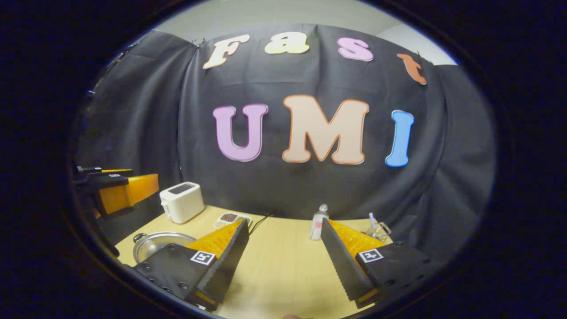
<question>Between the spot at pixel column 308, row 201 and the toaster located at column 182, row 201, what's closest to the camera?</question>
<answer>For the spot at pixel column 308, row 201 versus the toaster located at column 182, row 201, closer to the camera is the toaster located at column 182, row 201.</answer>
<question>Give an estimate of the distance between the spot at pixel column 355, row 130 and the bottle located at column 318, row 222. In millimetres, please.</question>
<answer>distance from the spot at pixel column 355, row 130 to the bottle located at column 318, row 222 is roughly 462 millimeters</answer>
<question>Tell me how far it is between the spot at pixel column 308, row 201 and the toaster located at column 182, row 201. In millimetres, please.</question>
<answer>In the real scene, the spot at pixel column 308, row 201 and the toaster located at column 182, row 201 are separated by 598 millimeters, point to point.</answer>
